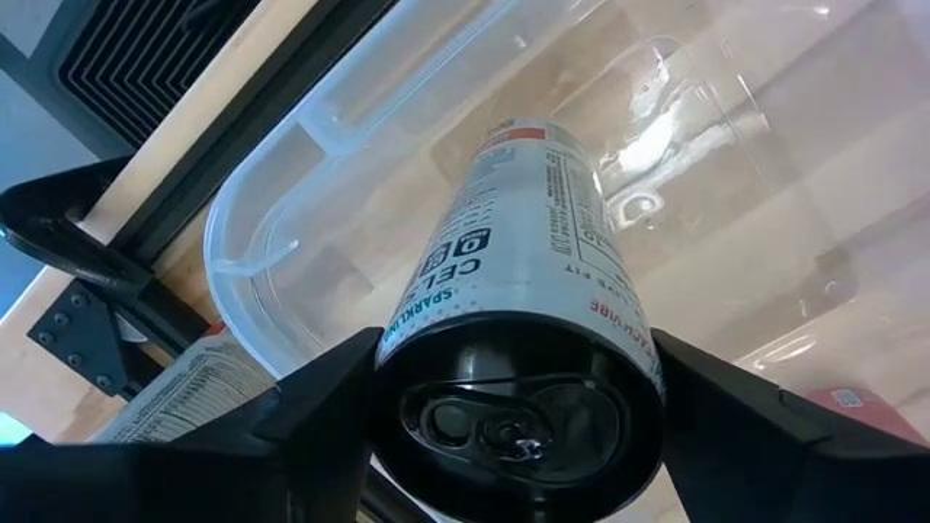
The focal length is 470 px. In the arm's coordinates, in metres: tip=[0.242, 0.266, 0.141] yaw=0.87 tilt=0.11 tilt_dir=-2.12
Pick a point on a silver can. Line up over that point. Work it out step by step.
Silver can: at (531, 262)
Going straight down, the gripper lands at: (512, 348)
Gap right in the image ≈ 0.003 m
Gap up in the image ≈ 0.026 m
Image right, in the arm's axes = (cos(yaw), sin(yaw)) = (cos(0.87), sin(0.87)) = (0.645, 0.764)
Image up, in the arm's axes = (-sin(yaw), cos(yaw)) = (-0.764, 0.645)
Move = gap right · image right + gap up · image up = 0.003 · (0.645, 0.764) + 0.026 · (-0.764, 0.645) = (-0.018, 0.019) m
New position = tip + move = (0.242, 0.266) + (-0.018, 0.019) = (0.224, 0.285) m
Length of the move = √((-0.018)² + 0.019²) = 0.026 m
Lined up before the move (within 0.02 m)? 0.026 ≥ 0.02, so no
